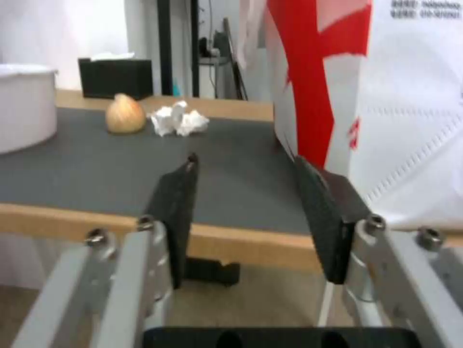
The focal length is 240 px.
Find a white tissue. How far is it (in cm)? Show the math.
Position in the image: (169, 120)
Opposite edges: (153, 128), (200, 113)
Size in pixels = √((200 − 153)² + (128 − 113)²) = 49 px
Real size ≈ 9.4 cm
Depth = focal length × real size / size in pixels = 240 × 9.4 / 49 = 46.0 cm
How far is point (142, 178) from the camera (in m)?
0.33
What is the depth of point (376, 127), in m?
0.22
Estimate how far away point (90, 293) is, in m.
0.07
